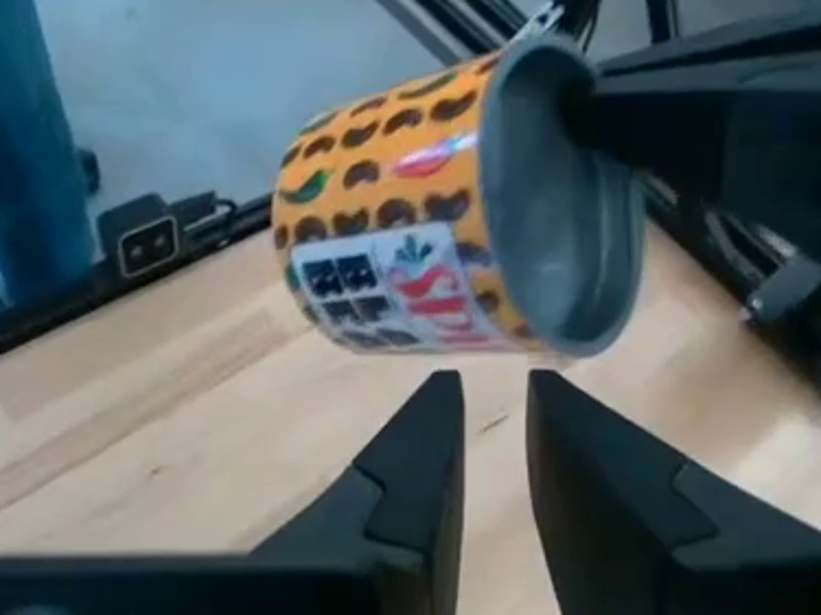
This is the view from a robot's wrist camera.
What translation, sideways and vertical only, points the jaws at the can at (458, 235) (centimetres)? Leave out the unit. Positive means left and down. [0.4, -1.9]
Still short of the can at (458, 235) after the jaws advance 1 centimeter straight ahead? Yes
